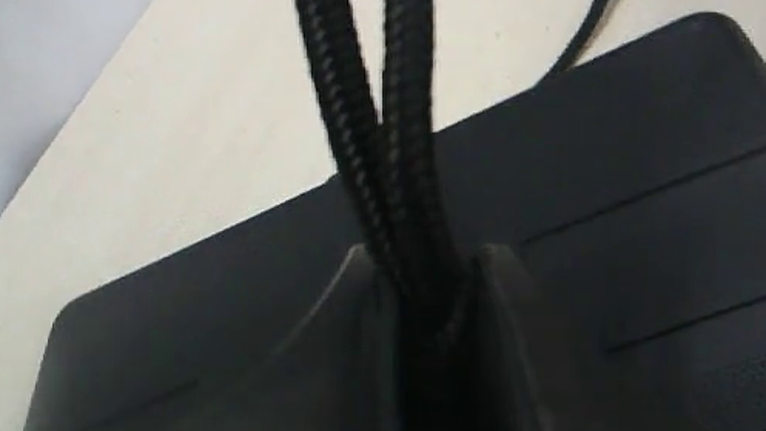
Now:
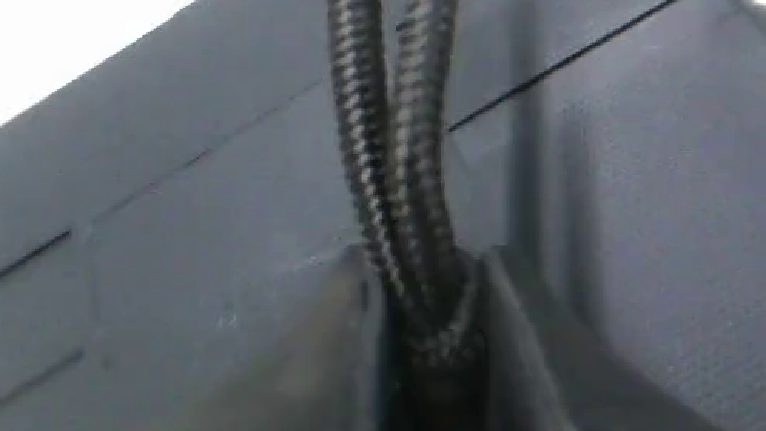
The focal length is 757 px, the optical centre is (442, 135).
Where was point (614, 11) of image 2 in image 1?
[753, 280]
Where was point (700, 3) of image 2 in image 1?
out of view
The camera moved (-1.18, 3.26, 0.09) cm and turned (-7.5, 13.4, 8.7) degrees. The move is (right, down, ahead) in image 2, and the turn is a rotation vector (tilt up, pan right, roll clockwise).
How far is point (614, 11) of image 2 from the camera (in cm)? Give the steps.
Match in image 1: (753, 280)
Lens distortion: small
Corrected for the turn = (753, 280) rotated by (7.5, -13.4, -8.7) degrees = (568, 141)
Shift in y = 141 - 11 = 130 px
Pixels from centre = 141 - 135 = 6 px
Depth = (focal length × move down - pixels from centre × move ahead) / shift = (757 × 3.26 - 6 × 0.09) / 130 = (2467.82 - 0.54) / 130 = 2467.28 / 130 = 19.0 cm
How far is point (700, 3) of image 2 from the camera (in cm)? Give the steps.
Match in image 1: out of view, so can't triangulate
Depth by eye ≈ 18.4 cm
